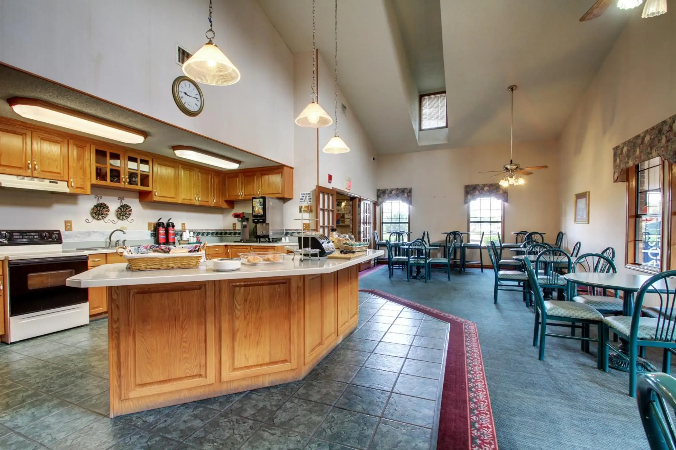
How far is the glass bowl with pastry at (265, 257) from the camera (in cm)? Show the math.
Edge pixels: (240, 258), (285, 255)
Physical size ≈ 35.8 cm
Apparent size = √((285 − 240)² + (258 − 255)²) = 45 px
Focal length ≈ 290 px
Depth = focal length × physical size ÷ apparent size = 290 × 35.8 ÷ 45 = 230.7 cm
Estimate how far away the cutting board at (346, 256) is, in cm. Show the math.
Edge pixels: (327, 256), (365, 255)
Physical size ≈ 34.4 cm
Apparent size = √((365 − 327)² + (256 − 255)²) = 38 px
Depth = focal length × physical size ÷ apparent size = 290 × 34.4 ÷ 38 = 262.5 cm
